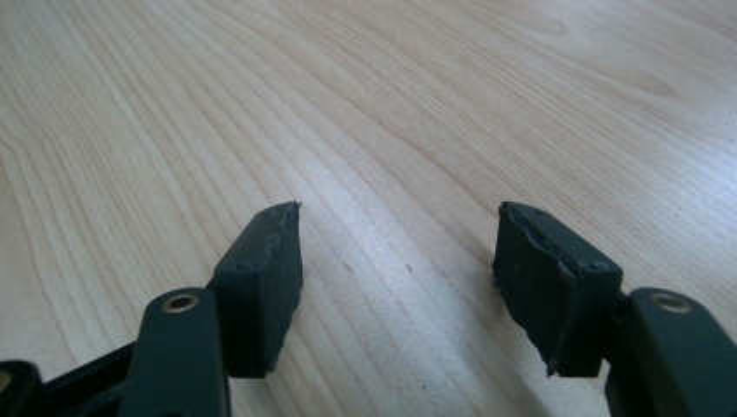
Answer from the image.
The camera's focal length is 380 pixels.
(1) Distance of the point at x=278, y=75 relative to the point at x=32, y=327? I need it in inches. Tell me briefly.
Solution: Looks like 4.5 inches.
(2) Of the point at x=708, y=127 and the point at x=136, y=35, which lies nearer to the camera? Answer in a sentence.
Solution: The closer one is the point at x=708, y=127.
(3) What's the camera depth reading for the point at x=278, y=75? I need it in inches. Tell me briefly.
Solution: Somewhere near 6.0 inches.
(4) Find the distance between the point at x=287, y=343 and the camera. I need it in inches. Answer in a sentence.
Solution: I'd estimate 3.9 inches.
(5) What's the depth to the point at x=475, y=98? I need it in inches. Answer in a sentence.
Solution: That's 5.7 inches.
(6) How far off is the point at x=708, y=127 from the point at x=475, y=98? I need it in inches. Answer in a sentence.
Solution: The distance is about 3.3 inches.
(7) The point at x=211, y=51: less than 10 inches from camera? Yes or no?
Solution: Yes.
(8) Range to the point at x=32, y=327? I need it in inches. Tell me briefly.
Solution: 4.0 inches from the camera.
